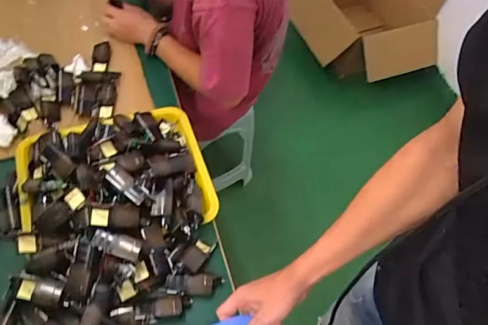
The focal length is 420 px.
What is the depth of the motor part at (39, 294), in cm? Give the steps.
Edges: (18, 287), (61, 296)
Physical span ≈ 6.9 cm
Span in pixels = sqrt((61 - 18)^2 + (296 - 287)^2) = 44 px
Depth = focal length * physical span / span in pixels = 420 * 6.9 / 44 = 65.9 cm
